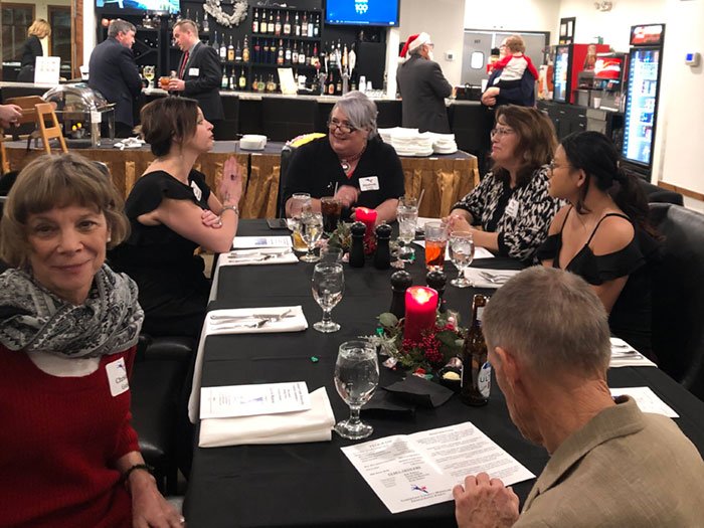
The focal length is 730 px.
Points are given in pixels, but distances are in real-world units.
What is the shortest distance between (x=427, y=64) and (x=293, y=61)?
3.09m

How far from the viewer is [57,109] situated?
5691mm

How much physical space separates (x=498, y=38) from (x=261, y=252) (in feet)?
41.6

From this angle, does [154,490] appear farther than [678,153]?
No

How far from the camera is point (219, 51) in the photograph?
9.92 meters

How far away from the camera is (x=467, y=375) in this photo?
5.55ft

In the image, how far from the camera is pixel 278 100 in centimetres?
687

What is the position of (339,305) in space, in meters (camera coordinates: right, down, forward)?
(-0.04, 0.13, 2.37)

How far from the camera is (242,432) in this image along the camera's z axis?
149cm

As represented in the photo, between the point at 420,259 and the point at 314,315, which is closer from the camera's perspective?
the point at 314,315

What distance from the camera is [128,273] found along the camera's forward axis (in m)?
2.94

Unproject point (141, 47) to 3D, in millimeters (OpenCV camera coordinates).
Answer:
(-2807, -2881, 9680)

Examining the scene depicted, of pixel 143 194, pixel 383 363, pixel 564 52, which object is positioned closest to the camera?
pixel 383 363

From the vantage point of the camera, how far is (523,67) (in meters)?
8.02

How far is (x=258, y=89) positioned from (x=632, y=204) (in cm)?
798

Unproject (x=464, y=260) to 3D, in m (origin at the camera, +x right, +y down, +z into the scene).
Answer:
(0.40, -0.01, 2.59)

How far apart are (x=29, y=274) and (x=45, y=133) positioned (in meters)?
3.86

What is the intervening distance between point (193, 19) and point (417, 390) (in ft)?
30.4

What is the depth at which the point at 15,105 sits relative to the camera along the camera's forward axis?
5.08 metres

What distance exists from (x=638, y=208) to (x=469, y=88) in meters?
7.31

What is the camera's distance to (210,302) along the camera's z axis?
2.45m

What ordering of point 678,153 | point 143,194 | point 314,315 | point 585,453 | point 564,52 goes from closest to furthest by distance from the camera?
1. point 585,453
2. point 314,315
3. point 143,194
4. point 678,153
5. point 564,52

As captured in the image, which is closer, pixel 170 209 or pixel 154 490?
pixel 154 490
